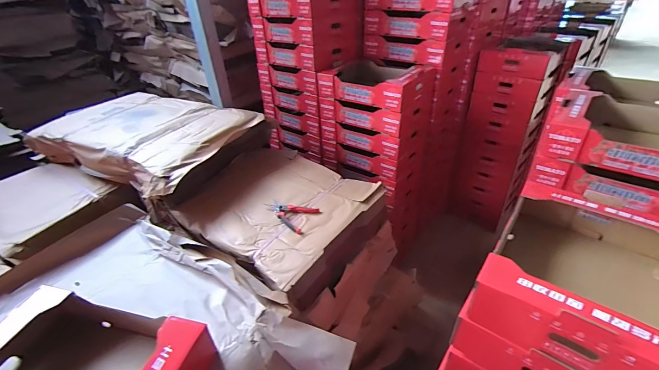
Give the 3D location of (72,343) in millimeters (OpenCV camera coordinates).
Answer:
(-535, 331, 655)

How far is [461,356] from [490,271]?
22.8 cm

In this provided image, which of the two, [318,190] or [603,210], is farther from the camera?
[318,190]

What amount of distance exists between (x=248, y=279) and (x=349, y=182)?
1.733 ft

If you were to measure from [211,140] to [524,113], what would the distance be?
4.692 feet

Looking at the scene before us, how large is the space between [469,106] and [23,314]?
1.842 meters

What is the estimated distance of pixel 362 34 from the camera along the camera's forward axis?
1445 millimetres

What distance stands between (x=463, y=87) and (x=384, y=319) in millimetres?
1172

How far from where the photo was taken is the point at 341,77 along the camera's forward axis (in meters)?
1.455

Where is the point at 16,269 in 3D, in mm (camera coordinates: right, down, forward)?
(-794, 215, 796)

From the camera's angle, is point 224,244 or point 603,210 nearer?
point 603,210

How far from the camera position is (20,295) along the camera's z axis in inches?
29.77

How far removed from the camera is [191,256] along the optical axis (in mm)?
855

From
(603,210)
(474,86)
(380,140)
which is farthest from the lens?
(474,86)

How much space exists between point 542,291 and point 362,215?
58.3 cm

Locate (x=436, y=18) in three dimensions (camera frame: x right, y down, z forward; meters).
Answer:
(0.423, -0.658, 1.242)

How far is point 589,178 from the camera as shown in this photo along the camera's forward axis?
0.842 metres

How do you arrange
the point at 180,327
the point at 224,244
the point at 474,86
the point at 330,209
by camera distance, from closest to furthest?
the point at 180,327
the point at 224,244
the point at 330,209
the point at 474,86

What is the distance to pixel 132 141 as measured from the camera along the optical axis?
1127 mm

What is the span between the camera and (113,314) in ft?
2.258

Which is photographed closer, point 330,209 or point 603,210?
point 603,210

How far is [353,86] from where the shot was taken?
1.264m

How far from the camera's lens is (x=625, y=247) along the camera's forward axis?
2.340ft
